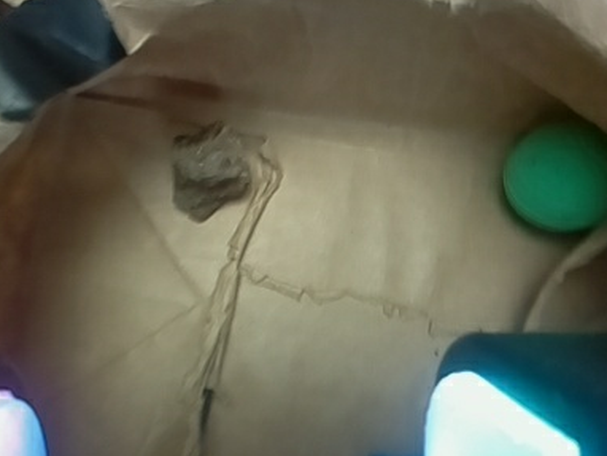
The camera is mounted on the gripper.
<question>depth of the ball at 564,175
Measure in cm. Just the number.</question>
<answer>19.5</answer>
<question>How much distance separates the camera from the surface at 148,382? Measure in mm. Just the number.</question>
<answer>200</answer>
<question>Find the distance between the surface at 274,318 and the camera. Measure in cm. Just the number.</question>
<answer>20.8</answer>
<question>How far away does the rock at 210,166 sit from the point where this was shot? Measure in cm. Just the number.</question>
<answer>18.3</answer>
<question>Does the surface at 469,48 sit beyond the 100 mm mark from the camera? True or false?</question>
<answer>True.</answer>
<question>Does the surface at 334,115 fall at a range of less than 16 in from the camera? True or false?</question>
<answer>True.</answer>
